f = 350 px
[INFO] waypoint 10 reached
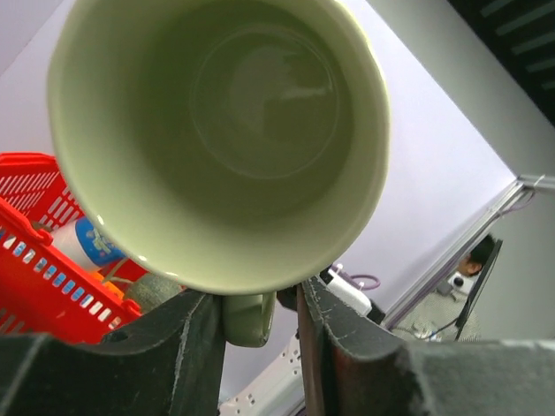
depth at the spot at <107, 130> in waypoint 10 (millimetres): 113
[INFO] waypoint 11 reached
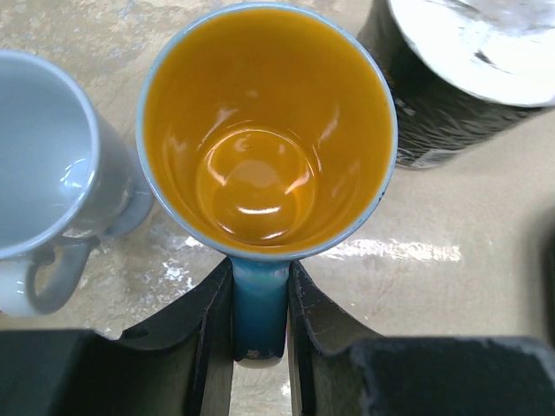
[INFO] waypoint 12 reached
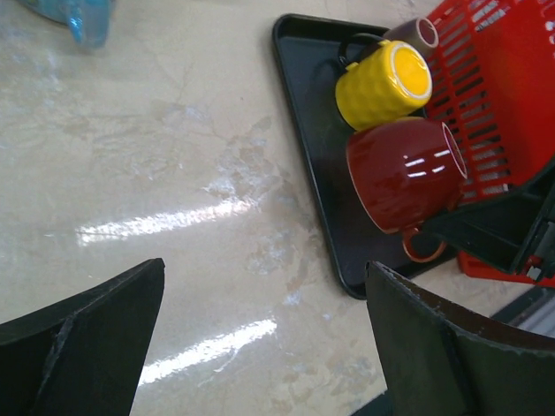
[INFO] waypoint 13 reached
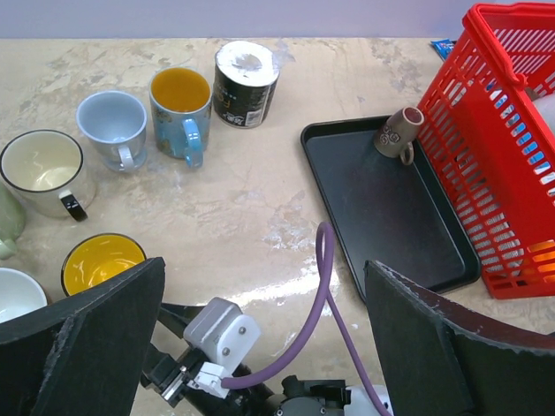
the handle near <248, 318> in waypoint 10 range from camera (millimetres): 120
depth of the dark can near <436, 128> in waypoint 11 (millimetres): 167
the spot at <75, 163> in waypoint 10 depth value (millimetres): 98
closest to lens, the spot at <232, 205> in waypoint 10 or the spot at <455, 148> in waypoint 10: spot at <232, 205> in waypoint 10
